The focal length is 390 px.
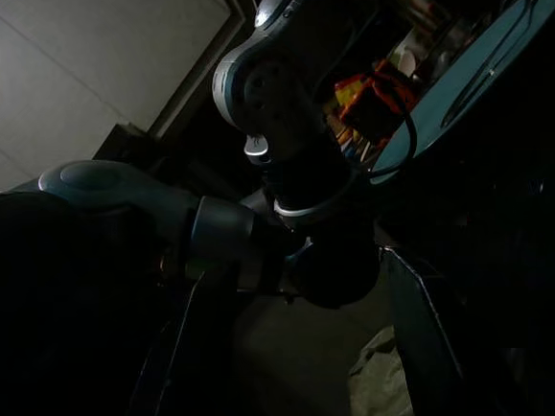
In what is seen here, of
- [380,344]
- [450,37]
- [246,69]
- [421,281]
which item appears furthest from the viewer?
[380,344]

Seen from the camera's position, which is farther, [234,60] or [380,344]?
[380,344]

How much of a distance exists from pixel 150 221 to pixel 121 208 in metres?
0.023

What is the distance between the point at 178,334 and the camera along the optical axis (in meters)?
0.076

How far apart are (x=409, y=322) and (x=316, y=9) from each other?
0.744 ft

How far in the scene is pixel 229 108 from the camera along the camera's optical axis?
9.84 inches

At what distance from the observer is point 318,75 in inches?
10.34

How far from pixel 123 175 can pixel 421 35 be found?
0.685 meters

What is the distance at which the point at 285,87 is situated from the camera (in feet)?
0.811

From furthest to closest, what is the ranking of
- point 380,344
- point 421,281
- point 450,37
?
1. point 380,344
2. point 450,37
3. point 421,281

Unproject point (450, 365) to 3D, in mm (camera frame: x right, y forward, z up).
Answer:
(30, 67, -27)

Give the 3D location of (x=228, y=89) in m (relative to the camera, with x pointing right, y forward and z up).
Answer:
(-0.031, 0.245, 0.075)

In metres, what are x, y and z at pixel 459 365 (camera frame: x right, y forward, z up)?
(0.031, 0.065, -0.027)

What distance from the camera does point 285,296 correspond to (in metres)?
0.322

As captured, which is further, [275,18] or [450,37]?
[450,37]

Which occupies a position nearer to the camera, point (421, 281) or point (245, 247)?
point (421, 281)

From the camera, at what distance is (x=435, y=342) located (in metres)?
0.073

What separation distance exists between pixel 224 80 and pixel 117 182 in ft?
0.410

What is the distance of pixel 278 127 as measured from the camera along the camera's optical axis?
10.03 inches

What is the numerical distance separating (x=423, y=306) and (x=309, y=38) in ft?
0.717

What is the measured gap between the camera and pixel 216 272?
0.323ft

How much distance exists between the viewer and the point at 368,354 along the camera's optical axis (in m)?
1.012

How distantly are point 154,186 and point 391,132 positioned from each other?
1.423 feet
